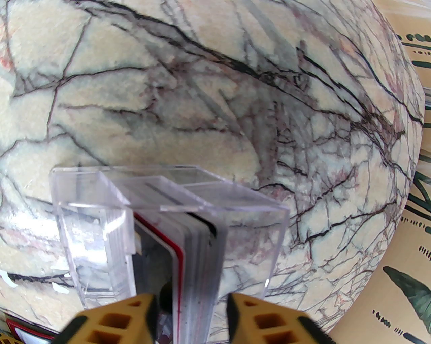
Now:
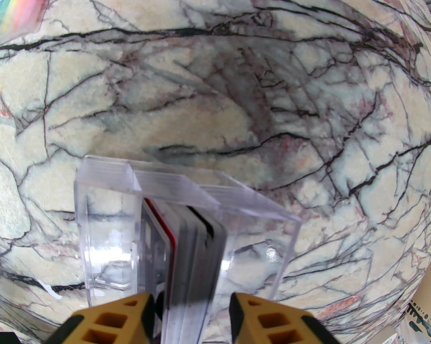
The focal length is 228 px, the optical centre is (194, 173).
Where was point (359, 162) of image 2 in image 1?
[321, 218]
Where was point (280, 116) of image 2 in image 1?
[281, 169]
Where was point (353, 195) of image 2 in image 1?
[308, 242]
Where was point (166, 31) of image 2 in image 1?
[223, 57]
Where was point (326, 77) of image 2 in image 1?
[324, 147]
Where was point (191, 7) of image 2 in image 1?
[252, 44]
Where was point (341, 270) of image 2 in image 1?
[280, 298]
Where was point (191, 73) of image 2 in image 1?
[229, 108]
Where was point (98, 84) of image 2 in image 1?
[136, 80]
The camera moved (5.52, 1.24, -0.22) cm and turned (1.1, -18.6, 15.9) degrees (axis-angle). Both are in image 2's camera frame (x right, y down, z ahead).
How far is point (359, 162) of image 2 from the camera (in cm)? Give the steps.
In image 1: (321, 218)
Lens distortion: too large to triangulate
Estimated depth ≈ 14.6 cm
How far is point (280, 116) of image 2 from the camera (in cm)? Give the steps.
In image 1: (281, 169)
Lens distortion: too large to triangulate
Estimated depth ≈ 13.7 cm
